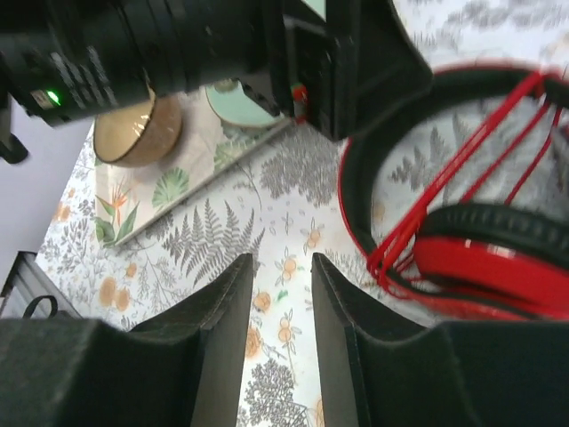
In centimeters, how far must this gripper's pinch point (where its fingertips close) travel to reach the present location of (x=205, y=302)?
6.2

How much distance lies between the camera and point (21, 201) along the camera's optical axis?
2.066 feet

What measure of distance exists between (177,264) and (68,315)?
0.785ft

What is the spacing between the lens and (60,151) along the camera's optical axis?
0.640 meters

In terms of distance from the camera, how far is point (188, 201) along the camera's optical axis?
42.6cm

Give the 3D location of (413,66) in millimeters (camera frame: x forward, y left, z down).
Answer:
(190, -71, -83)

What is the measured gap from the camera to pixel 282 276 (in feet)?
1.062

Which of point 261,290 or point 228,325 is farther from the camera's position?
point 261,290

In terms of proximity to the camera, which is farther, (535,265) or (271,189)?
(271,189)

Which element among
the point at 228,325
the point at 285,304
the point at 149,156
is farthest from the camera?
the point at 149,156

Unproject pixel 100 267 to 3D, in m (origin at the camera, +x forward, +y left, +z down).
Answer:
(0.502, 0.267, 0.072)

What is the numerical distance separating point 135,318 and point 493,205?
40.7 cm

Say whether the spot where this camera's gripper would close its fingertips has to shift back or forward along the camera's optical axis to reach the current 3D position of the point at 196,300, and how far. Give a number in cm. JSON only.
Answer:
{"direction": "back", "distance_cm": 5.6}

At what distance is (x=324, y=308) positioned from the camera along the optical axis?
0.099m

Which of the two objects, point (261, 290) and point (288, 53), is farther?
point (261, 290)

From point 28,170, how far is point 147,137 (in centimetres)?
37.3

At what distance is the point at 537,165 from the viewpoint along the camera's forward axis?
232 millimetres

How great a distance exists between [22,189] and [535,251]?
752 mm

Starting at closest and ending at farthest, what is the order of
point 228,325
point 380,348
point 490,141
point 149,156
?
point 380,348 < point 228,325 < point 490,141 < point 149,156

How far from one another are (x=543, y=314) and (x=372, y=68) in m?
0.141

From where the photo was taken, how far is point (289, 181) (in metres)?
0.346

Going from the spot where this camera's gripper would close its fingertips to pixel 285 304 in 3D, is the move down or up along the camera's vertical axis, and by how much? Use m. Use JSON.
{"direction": "down", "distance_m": 0.059}

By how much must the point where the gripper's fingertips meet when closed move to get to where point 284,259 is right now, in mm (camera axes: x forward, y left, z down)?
(178, -1, 20)

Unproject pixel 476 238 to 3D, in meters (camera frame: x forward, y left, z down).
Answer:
(0.166, -0.092, 0.010)

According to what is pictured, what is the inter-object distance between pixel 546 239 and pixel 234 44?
0.554 feet

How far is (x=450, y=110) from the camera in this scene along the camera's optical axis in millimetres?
274

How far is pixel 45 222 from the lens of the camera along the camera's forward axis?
2.191 ft
